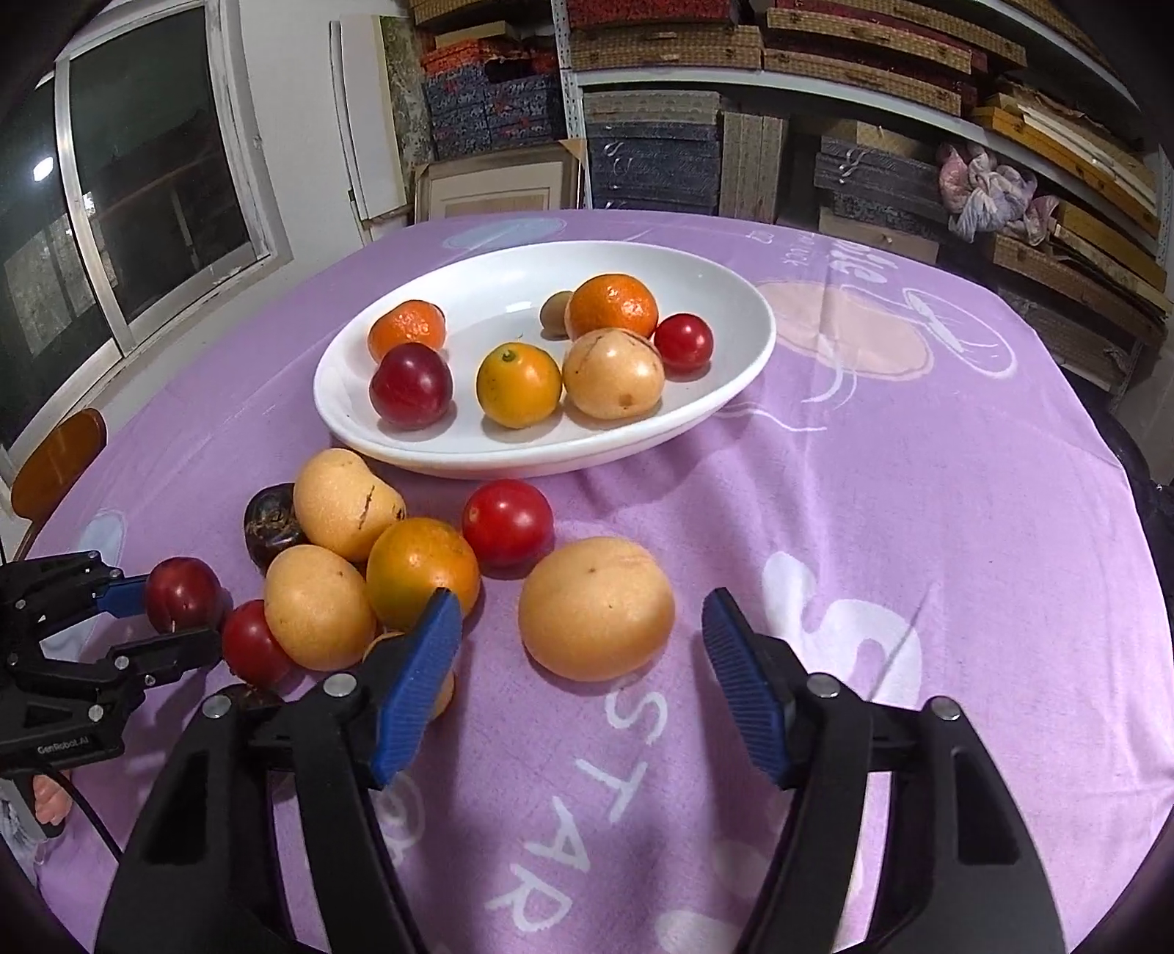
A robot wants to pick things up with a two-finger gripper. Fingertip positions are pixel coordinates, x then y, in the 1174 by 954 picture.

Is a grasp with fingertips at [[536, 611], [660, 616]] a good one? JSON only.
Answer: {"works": false, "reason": "too_narrow"}

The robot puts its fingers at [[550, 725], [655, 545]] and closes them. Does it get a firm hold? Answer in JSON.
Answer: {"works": true}

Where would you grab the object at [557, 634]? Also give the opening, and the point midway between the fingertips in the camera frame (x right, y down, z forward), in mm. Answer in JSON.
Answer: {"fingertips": [[503, 610], [699, 632]], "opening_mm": 64, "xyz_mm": [6, 44, 137]}

